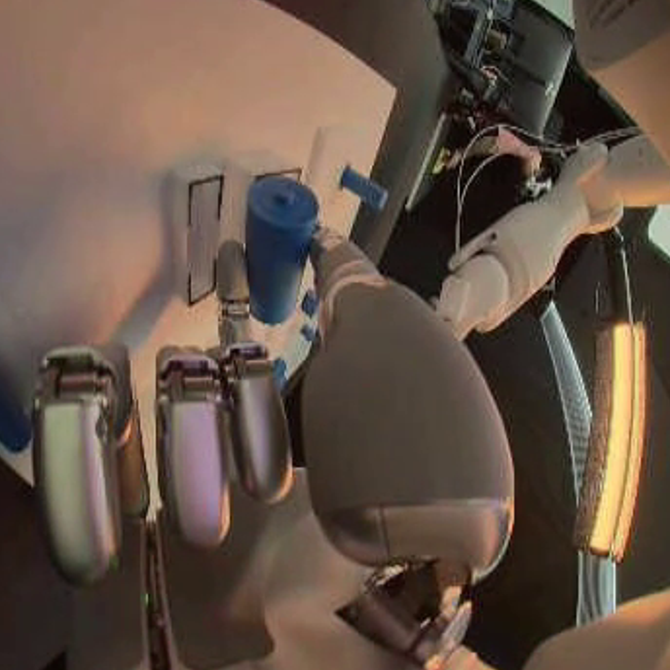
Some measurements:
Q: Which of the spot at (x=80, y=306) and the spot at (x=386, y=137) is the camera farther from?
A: the spot at (x=386, y=137)
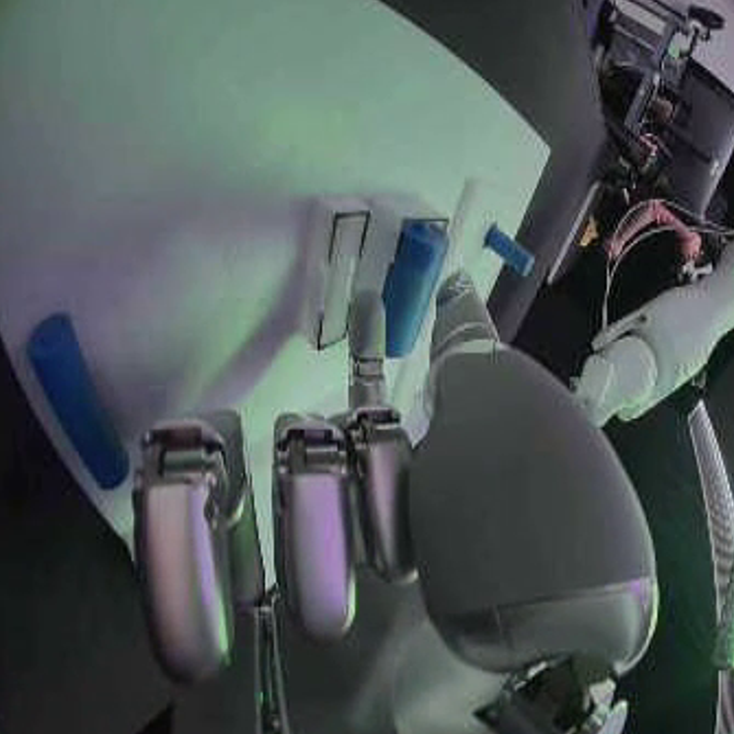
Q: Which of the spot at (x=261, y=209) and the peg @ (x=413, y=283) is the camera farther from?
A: the peg @ (x=413, y=283)
